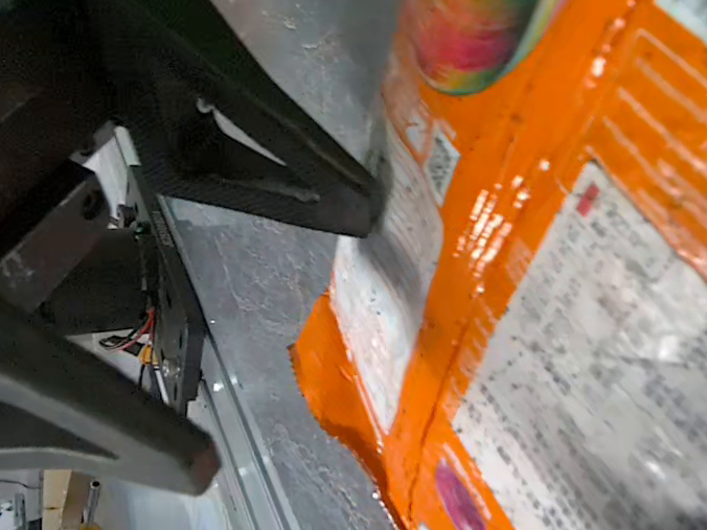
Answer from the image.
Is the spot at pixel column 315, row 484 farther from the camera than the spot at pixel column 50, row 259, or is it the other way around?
the spot at pixel column 315, row 484
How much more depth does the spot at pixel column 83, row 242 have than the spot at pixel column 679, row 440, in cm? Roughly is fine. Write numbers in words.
ten centimetres
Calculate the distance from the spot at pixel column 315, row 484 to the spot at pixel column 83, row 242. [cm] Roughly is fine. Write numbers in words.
twelve centimetres
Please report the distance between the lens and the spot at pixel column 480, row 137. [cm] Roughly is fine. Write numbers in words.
thirteen centimetres
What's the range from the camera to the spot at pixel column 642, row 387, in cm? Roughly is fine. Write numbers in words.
ten centimetres
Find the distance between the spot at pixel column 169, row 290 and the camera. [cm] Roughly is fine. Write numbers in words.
forty-three centimetres
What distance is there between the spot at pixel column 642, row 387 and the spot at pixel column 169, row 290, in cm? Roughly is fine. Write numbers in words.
thirty-six centimetres
